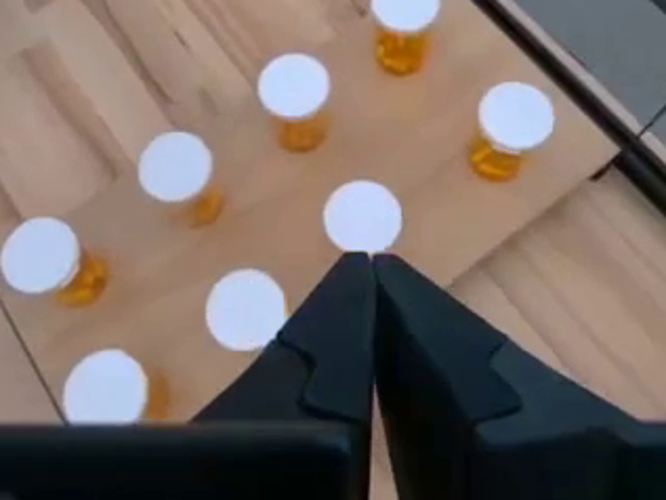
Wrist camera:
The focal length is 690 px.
Input: For a two-finger grasp, how wide is the white cap at <38, 253>?
Output: approximately 4.7 centimeters
